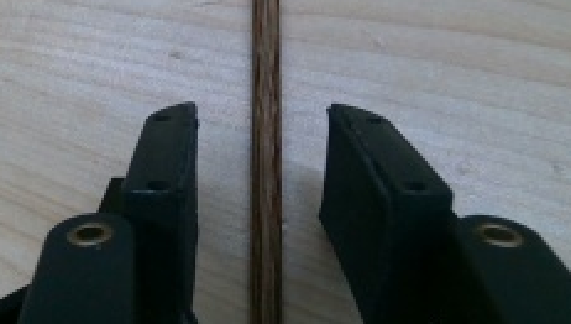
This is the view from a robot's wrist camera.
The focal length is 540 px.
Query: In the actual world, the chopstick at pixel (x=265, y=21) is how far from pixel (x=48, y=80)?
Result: 54 mm.
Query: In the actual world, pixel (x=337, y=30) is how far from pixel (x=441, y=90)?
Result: 28 mm.
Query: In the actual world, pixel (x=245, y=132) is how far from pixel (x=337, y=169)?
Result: 35 mm.
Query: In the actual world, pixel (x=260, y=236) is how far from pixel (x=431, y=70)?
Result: 56 mm.
